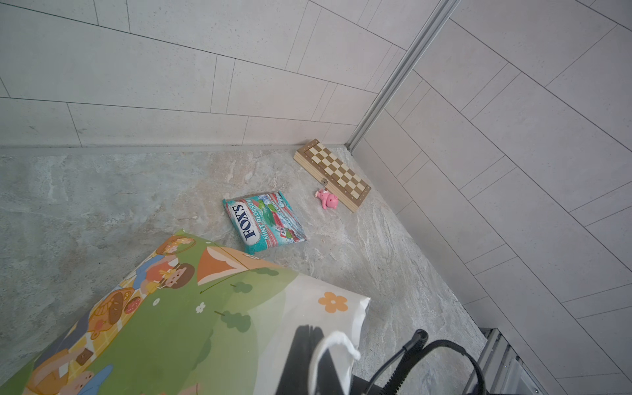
Give the depth of the small pink toy at pixel (328, 198) relative to the camera.
61.6 centimetres
Find the distance between the wooden chessboard at pixel (323, 165) and the camera.
67.6 centimetres
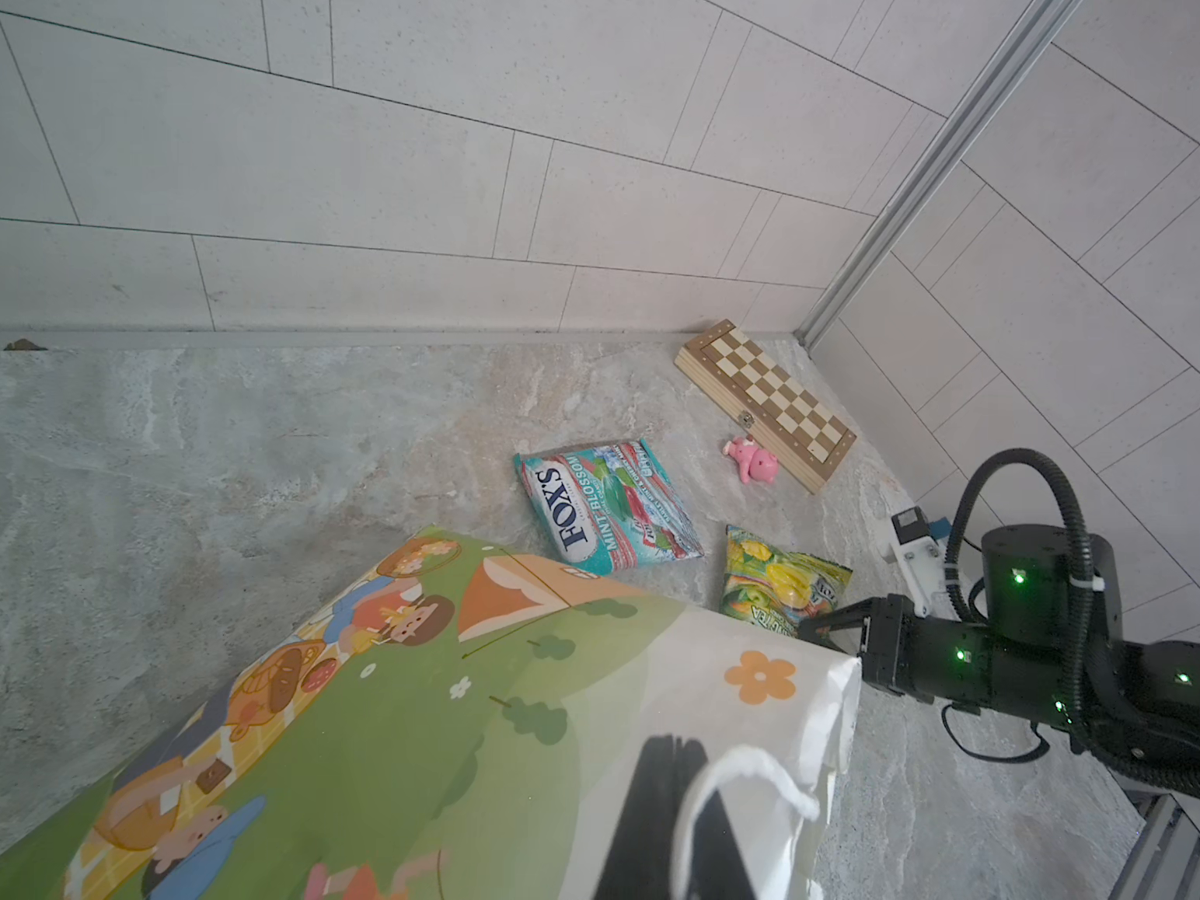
Give the depth of the small pink toy at pixel (759, 464) relative to the camera.
62.0 centimetres
Find the distance between the wooden chessboard at pixel (779, 412) and the camera.
67.4 centimetres
